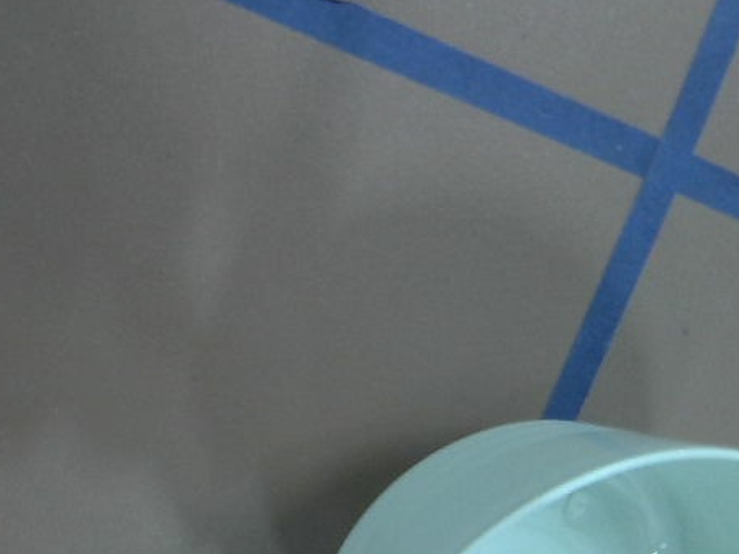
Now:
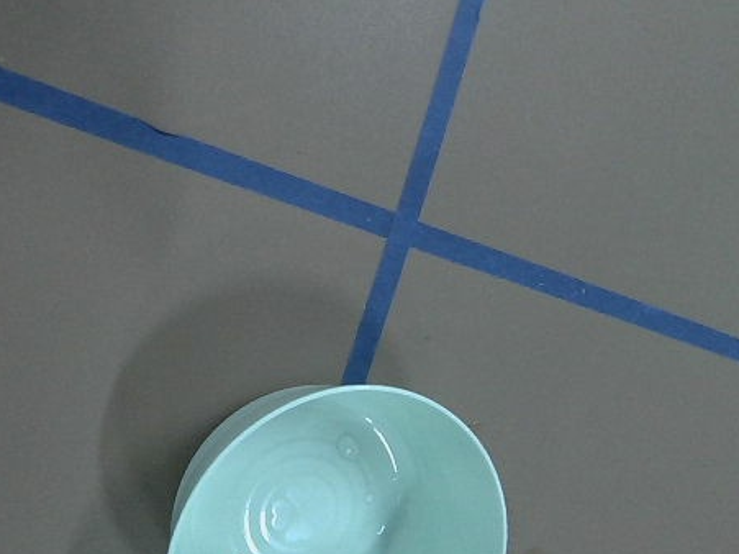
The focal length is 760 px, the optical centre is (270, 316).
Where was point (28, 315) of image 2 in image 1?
[107, 268]
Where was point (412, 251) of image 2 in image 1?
[678, 199]
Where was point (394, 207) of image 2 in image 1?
[659, 131]
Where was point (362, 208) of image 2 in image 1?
[611, 130]
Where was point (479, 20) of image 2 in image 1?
out of view
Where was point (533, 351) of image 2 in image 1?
out of view
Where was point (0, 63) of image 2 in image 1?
out of view
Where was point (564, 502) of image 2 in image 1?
out of view
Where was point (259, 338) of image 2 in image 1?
[441, 319]
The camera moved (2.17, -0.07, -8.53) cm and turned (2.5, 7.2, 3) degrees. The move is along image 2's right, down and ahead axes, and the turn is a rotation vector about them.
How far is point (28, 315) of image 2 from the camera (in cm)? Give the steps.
Match in image 1: (107, 268)
Lens distortion: small
With the camera's turn undone = (107, 268) rotated by (-2.5, -7.2, -3) degrees = (3, 312)
Parallax in x = 3 - 28 = -25 px
Pixels from centre = 3 - 270 = -267 px
Depth = (focal length · move right - pixels from centre · move ahead) / parallax = (760 · 2.17 - (-267) · (-8.53)) / (-25) = (1649.2 - 2277.51) / (-25) = -628.31 / (-25) = 25.1 cm
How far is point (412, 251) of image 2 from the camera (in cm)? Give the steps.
Match in image 1: (678, 199)
Lens distortion: small
With the camera's turn undone = (678, 199) rotated by (-2.5, -7.2, -3) degrees = (555, 221)
Parallax in x = 555 - 412 = 143 px
Pixels from centre = 555 - 270 = 285 px
Depth = (focal length · move right - pixels from centre · move ahead) / parallax = (760 · 2.17 - 285 · (-8.53)) / 143 = (1649.2 - (-2431.05)) / 143 = 4080.25 / 143 = 28.5 cm
